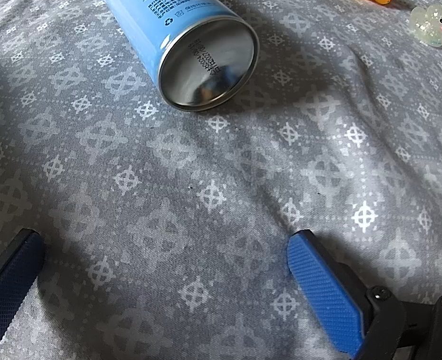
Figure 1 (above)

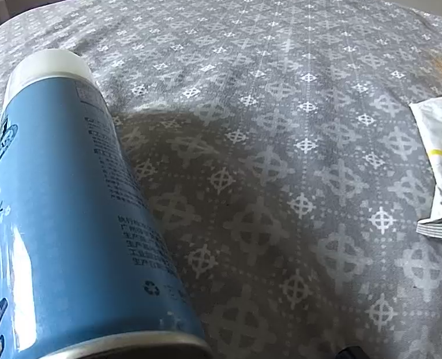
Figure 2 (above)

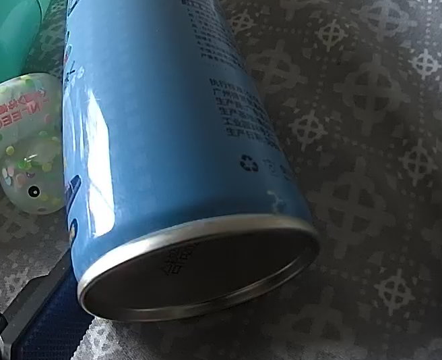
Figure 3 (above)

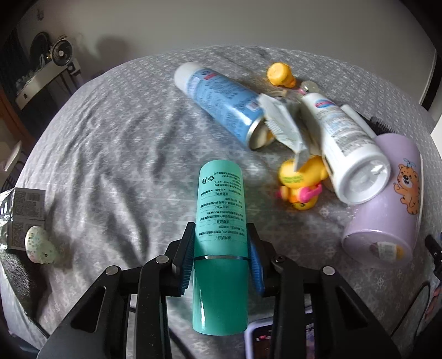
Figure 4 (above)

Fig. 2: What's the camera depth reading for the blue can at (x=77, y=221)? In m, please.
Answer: 0.077
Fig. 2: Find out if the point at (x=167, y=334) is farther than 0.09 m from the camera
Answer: no
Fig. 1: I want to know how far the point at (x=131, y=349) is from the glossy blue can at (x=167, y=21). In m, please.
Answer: 0.125
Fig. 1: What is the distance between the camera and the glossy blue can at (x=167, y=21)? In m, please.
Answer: 0.109
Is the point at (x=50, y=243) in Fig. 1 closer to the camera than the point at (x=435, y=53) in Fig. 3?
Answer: yes
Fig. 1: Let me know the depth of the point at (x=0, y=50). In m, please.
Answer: 0.156
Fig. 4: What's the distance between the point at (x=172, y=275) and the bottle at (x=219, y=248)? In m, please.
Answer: 0.032
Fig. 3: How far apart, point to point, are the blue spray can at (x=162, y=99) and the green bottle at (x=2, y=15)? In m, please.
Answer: 0.095
